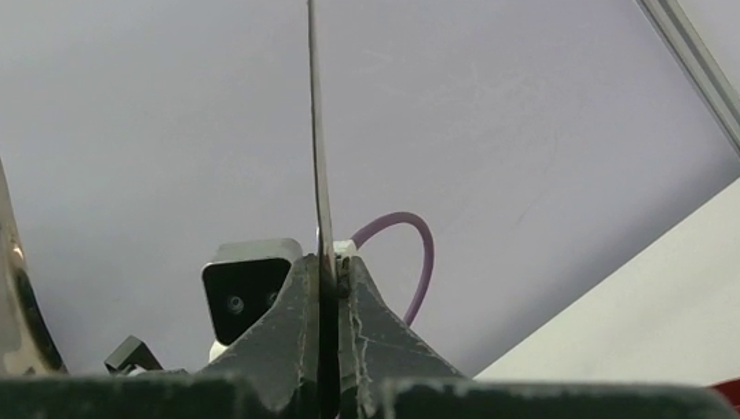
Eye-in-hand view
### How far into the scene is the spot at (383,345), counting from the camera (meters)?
~0.088 m

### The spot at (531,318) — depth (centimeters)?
~92.3 cm

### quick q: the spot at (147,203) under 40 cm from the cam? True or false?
False

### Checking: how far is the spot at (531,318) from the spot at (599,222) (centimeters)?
~17.7 cm

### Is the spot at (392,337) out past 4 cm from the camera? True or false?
True

